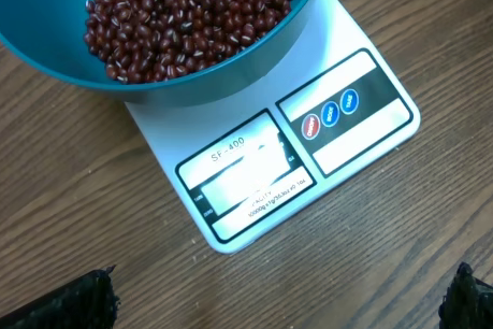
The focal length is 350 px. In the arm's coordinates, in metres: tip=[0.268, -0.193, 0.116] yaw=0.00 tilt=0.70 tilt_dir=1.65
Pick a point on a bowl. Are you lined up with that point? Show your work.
Bowl: at (30, 4)
Spot straight below the gripper: (297, 269)
Offset right in the picture ≈ -0.133 m
Offset up in the picture ≈ 0.130 m
Picture right, in the arm's axes = (cos(yaw), sin(yaw)) = (cos(0.00), sin(0.00)) = (1.000, 0.000)
Picture up, in the arm's axes = (-sin(yaw), cos(yaw)) = (0.000, 1.000)
Move = offset right × picture right + offset up × picture up = -0.133 × (1.000, 0.000) + 0.130 × (0.000, 1.000) = (-0.133, 0.130) m
Target = tip + move = (0.268, -0.193) + (-0.133, 0.130) = (0.135, -0.063) m
Distance to move = √((-0.133)² + 0.130²) = 0.186 m
Lined up (within 0.02 m)? 0.186 ≥ 0.02, so no
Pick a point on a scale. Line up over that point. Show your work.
Scale: at (257, 151)
Spot straight below the gripper: (297, 269)
Offset right in the picture ≈ -0.024 m
Offset up in the picture ≈ 0.070 m
Picture right, in the arm's axes = (cos(yaw), sin(yaw)) = (cos(0.00), sin(0.00)) = (1.000, 0.000)
Picture up, in the arm's axes = (-sin(yaw), cos(yaw)) = (0.000, 1.000)
Move = offset right × picture right + offset up × picture up = -0.024 × (1.000, 0.000) + 0.070 × (0.000, 1.000) = (-0.024, 0.070) m
Target = tip + move = (0.268, -0.193) + (-0.024, 0.070) = (0.244, -0.123) m
Distance to move = √((-0.024)² + 0.070²) = 0.074 m
Lined up to begin with (within 0.02 m)? 0.074 ≥ 0.02, so no
